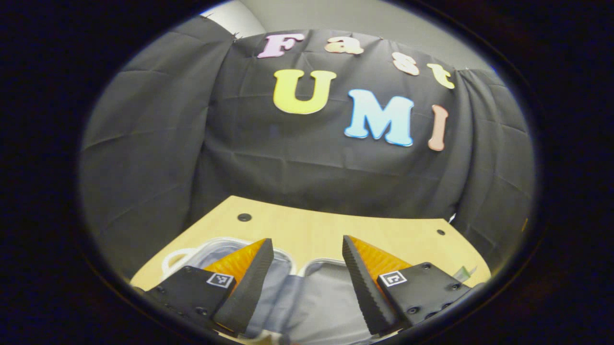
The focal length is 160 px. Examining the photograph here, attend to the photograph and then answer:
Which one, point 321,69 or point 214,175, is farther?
point 214,175

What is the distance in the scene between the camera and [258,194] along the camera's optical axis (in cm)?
92.4

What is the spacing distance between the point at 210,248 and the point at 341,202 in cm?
72.2

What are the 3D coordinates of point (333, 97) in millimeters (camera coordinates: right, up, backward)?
(136, 460, -686)

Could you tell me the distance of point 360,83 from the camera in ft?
2.08

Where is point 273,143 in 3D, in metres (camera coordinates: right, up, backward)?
(-0.182, 0.202, -0.800)

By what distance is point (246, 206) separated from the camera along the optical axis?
0.63m

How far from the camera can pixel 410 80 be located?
568 mm

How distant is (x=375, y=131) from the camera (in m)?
0.72

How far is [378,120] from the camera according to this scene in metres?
0.69

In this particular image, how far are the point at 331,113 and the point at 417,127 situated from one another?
1.628 feet

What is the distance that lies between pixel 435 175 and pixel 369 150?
0.48 meters

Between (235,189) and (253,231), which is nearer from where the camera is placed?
(253,231)

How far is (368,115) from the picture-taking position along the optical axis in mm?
690

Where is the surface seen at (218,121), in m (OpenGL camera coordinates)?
(-0.555, 0.392, -0.795)

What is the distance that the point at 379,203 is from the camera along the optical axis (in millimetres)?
827

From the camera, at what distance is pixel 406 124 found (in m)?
0.67

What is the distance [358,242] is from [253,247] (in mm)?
91

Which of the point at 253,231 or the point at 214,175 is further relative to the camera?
the point at 214,175

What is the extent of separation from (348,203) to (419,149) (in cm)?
55.2

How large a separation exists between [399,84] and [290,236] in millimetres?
1008
